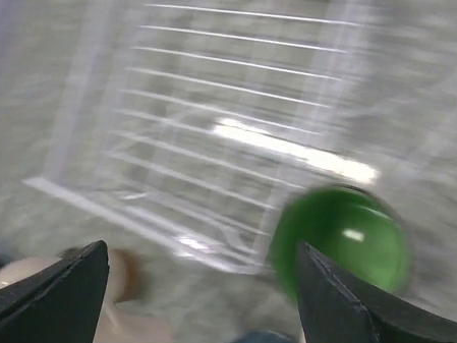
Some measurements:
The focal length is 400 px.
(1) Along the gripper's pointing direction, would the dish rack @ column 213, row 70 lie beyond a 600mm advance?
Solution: No
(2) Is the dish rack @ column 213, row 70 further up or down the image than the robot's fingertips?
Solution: Up
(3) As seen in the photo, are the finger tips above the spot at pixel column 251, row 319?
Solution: Yes
